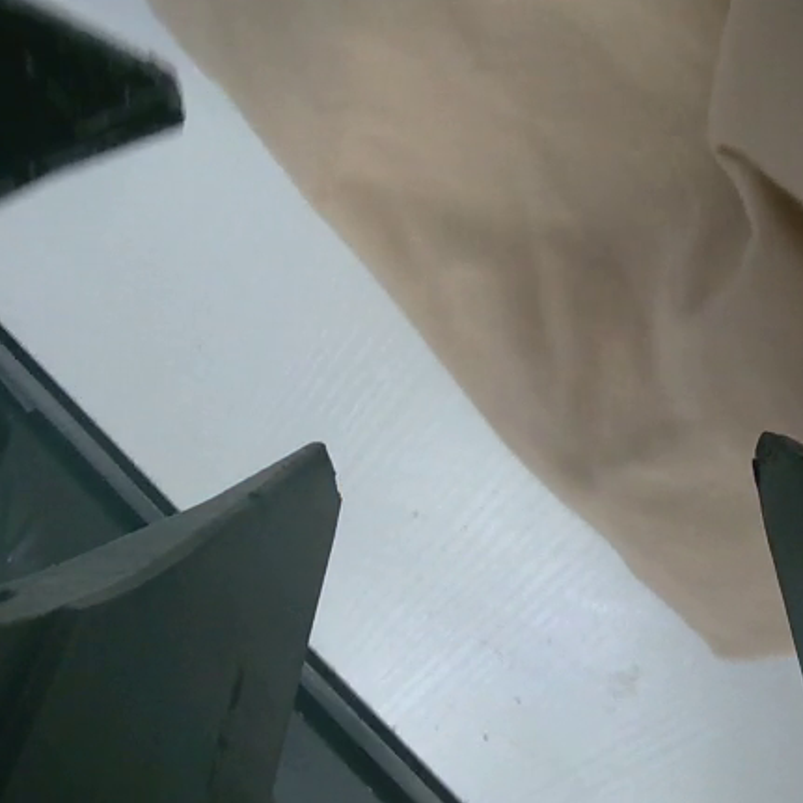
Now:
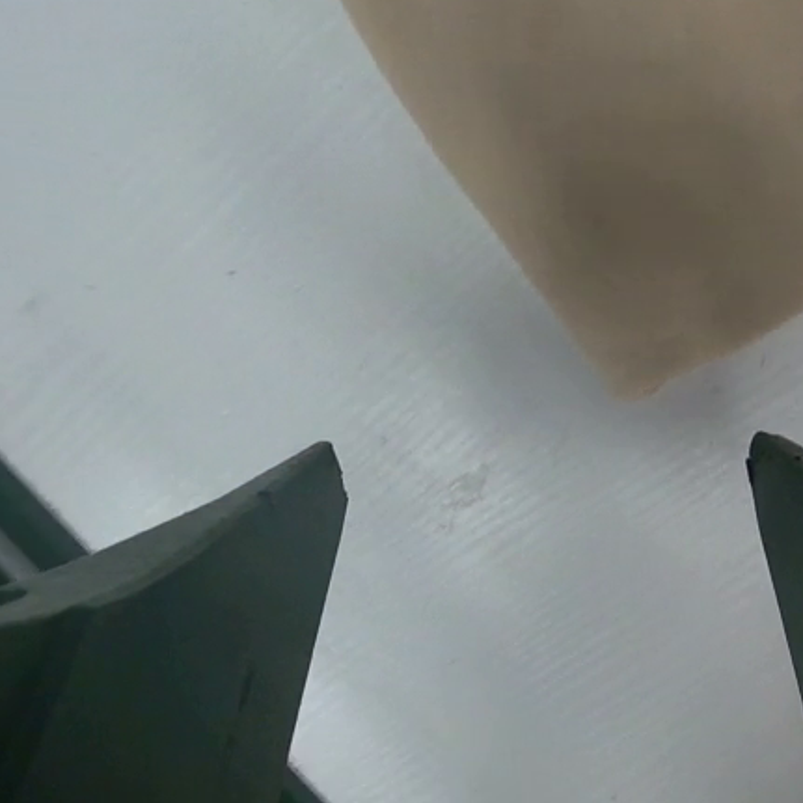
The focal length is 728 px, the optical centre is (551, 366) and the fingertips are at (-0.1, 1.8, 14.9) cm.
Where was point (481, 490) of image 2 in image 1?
[635, 686]
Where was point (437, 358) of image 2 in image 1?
[581, 584]
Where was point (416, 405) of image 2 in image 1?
[571, 616]
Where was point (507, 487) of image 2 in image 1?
[654, 688]
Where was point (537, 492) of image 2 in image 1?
[678, 698]
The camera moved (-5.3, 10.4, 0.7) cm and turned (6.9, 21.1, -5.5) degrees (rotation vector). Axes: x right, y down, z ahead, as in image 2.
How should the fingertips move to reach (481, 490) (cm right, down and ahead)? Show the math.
In image 1: (635, 686)
Lens distortion: small
Corrected for the turn = (635, 686) rotated by (-6.9, -21.1, 5.5) degrees = (319, 805)
Disparity in y = 805 - 490 = 315 px
Pixels from centre = 805 - 366 = 439 px
Depth = (focal length * move down - pixels from centre * move ahead) / disparity = (728 * 10.4 - 439 * 0.7) / 315 = (7571.2 - 307.3) / 315 = 7263.9 / 315 = 23.1 cm
Right of the camera = (x - centre x) * depth / focal length = (481 - 551) * 23.1 / 728 = -2.2 cm
Down from the camera = (y - centre y) * depth / focal length = (490 - 366) * 23.1 / 728 = 3.9 cm
From the fingertips = (right, down, depth) - fingertips = (-2.2, 3.9, 23.1) - (-0.1, 1.8, 14.9) = (-2.1, 2.1, 8.2) cm
If I closed now, would that point be between the fingertips? no
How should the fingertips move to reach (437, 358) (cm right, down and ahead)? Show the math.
In image 1: (581, 584)
Lens distortion: small
Corrected for the turn = (581, 584) rotated by (-6.9, -21.1, 5.5) degrees = (270, 690)
Disparity in y = 690 - 358 = 332 px
Pixels from centre = 690 - 366 = 324 px
Depth = (focal length * move down - pixels from centre * move ahead) / disparity = (728 * 10.4 - 324 * 0.7) / 332 = (7571.2 - 226.8) / 332 = 7344.4 / 332 = 22.1 cm
Right of the camera = (x - centre x) * depth / focal length = (437 - 551) * 22.1 / 728 = -3.5 cm
Down from the camera = (y - centre y) * depth / focal length = (358 - 366) * 22.1 / 728 = -0.2 cm
From the fingertips = (right, down, depth) - fingertips = (-3.5, -0.2, 22.1) - (-0.1, 1.8, 14.9) = (-3.4, -2.0, 7.2) cm
If I closed now, would that point be between the fingertips? no
